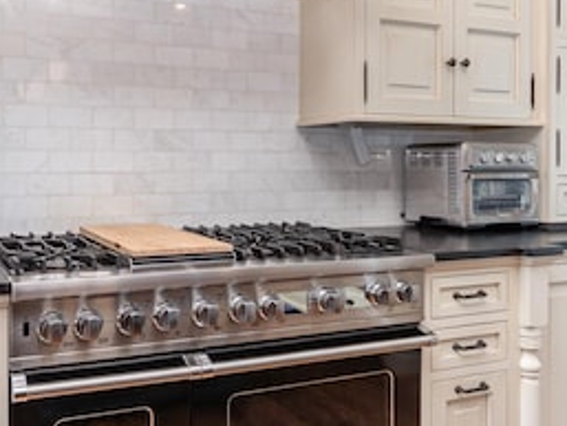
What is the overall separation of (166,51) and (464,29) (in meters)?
1.18

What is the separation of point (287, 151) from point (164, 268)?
113 cm

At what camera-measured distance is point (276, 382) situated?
1950 mm

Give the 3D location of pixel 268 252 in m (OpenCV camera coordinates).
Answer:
(-0.06, 0.11, 2.00)

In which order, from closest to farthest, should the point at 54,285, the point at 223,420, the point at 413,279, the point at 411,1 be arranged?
1. the point at 54,285
2. the point at 223,420
3. the point at 413,279
4. the point at 411,1

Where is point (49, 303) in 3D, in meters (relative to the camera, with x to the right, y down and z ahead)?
(-0.57, 0.22, 1.60)

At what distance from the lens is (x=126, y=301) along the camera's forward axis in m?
1.71

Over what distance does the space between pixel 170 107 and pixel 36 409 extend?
1.27 metres

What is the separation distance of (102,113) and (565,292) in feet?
5.85

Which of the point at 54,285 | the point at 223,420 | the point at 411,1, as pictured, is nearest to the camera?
the point at 54,285

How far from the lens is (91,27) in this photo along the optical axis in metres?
2.30

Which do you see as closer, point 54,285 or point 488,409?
point 54,285

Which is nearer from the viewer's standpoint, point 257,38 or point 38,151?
point 38,151

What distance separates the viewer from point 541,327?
2.48m

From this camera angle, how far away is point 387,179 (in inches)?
120

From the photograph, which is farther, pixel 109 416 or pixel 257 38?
pixel 257 38

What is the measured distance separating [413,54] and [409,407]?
50.5 inches

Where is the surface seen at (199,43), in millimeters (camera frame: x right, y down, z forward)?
(-326, -649, 2540)

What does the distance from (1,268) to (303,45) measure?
5.15ft

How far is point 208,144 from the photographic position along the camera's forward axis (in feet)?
8.51

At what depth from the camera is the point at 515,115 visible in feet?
9.67

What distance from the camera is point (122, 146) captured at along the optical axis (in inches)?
94.6

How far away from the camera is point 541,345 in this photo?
2571 millimetres
